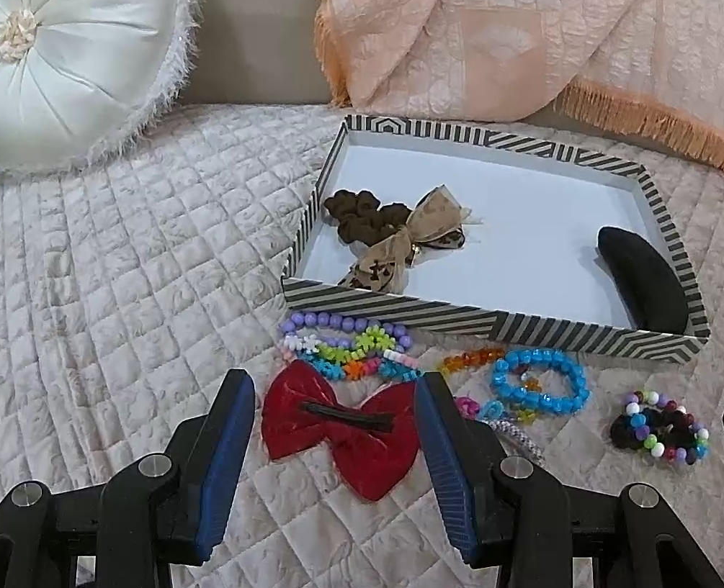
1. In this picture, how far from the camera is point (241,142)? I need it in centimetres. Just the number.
47.2
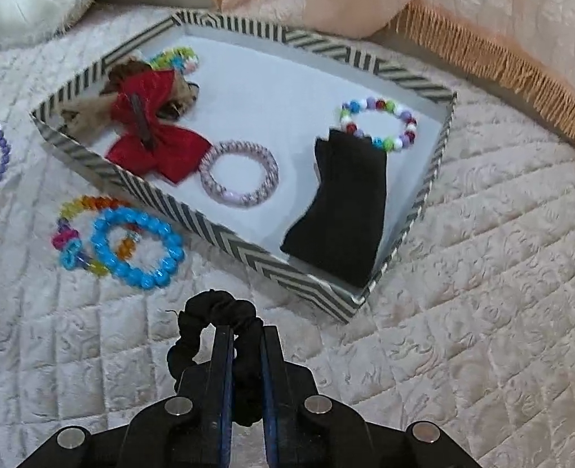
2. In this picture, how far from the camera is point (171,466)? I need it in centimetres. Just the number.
5.9
